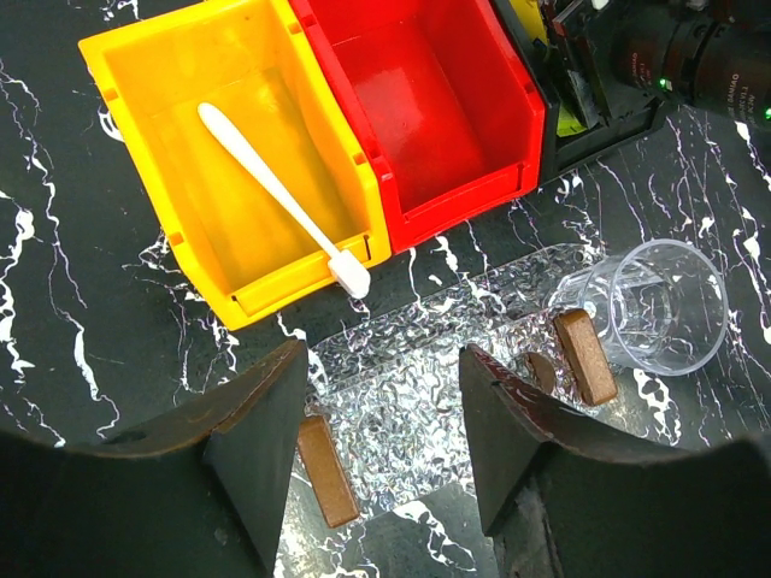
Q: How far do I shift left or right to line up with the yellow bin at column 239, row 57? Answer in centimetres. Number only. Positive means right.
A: -10.2
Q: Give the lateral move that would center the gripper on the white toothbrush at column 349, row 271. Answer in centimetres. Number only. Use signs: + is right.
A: -2.2
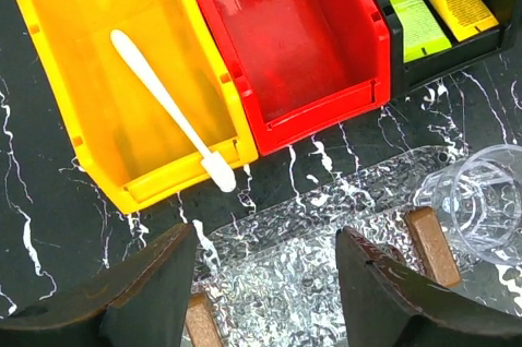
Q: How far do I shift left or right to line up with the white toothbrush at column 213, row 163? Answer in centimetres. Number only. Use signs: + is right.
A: -4.1
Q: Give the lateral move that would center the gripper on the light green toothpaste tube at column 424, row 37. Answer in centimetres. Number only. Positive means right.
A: +12.8
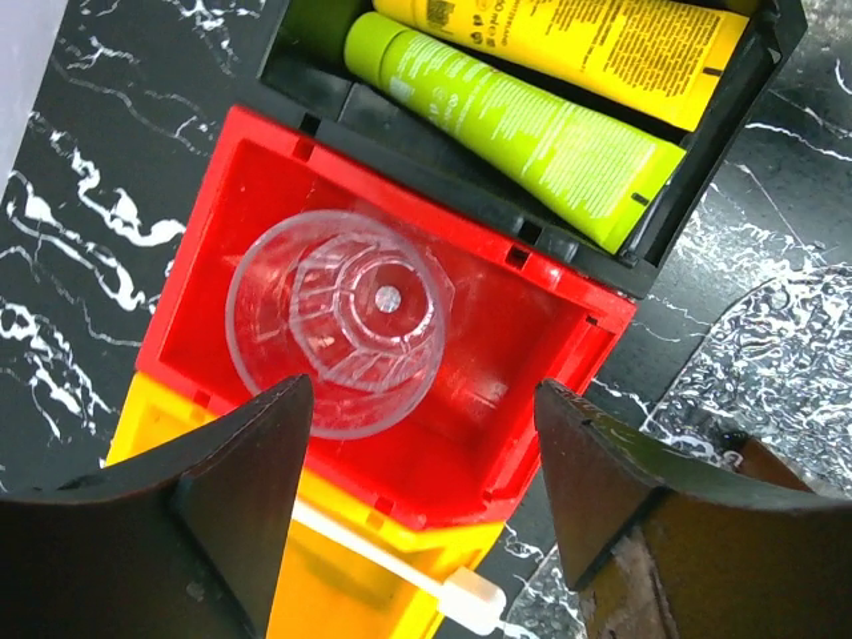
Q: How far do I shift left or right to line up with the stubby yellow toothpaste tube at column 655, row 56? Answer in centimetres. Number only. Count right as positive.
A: +8.8
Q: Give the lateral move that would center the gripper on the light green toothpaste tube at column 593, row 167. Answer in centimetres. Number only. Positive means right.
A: +6.7
